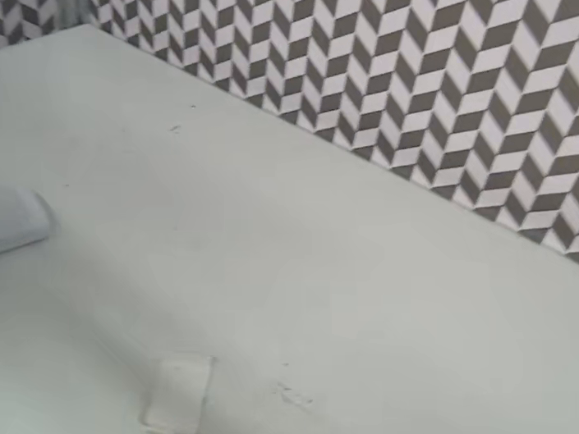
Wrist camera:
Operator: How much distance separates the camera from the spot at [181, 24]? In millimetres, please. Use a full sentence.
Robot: The spot at [181, 24] has a depth from the camera of 689 mm.
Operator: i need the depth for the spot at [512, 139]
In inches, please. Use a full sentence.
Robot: Seen from the camera, the spot at [512, 139] lies at a depth of 20.4 in.
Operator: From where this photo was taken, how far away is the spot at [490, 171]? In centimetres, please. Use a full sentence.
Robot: The spot at [490, 171] sits 53.9 cm from the camera.
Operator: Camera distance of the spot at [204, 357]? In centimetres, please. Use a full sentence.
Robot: From the viewpoint of this photo, the spot at [204, 357] is 37.7 cm away.
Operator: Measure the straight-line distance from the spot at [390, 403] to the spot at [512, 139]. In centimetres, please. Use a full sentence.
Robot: The real-world distance between the spot at [390, 403] and the spot at [512, 139] is approximately 28.1 cm.
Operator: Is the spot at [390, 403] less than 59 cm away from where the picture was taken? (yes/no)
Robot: Yes.
